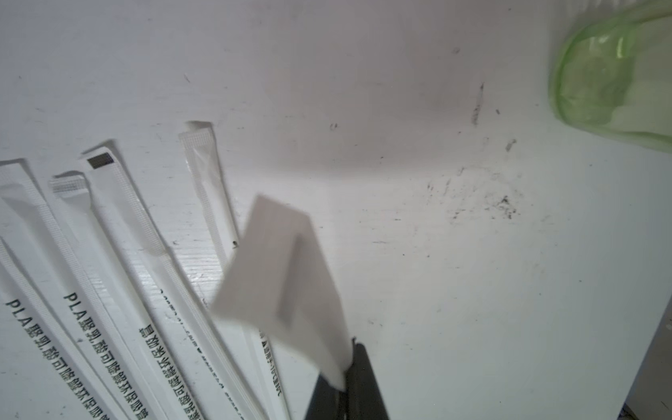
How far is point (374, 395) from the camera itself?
7.0 centimetres

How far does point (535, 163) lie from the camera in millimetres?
169

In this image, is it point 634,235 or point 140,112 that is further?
point 634,235

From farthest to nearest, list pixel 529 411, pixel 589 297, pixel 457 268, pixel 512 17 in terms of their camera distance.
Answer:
pixel 529 411 > pixel 589 297 > pixel 457 268 > pixel 512 17

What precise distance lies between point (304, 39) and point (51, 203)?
0.143m

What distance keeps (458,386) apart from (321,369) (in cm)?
19.9

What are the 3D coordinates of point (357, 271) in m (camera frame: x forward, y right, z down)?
(0.174, 0.014, 0.036)

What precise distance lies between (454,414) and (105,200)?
0.292 meters

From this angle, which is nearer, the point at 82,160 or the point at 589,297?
the point at 82,160

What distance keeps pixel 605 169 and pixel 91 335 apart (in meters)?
0.338

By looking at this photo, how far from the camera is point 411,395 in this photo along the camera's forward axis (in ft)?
0.715

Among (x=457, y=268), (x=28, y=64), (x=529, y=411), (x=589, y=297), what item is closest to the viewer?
(x=28, y=64)

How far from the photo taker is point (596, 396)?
0.261 metres

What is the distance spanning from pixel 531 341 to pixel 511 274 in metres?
0.072

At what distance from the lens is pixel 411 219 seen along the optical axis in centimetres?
16.8

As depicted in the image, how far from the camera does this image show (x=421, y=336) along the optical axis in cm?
20.0

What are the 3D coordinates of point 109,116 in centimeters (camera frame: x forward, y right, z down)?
(12.7, -10.5, -4.1)

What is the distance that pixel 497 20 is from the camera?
0.139 metres

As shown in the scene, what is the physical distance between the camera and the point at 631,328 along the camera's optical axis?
0.237 m

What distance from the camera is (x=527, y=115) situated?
0.158m

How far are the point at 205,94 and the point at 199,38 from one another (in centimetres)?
2.2

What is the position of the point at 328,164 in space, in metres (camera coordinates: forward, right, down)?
(0.149, -0.004, -0.023)

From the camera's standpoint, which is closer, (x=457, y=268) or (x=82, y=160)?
(x=82, y=160)
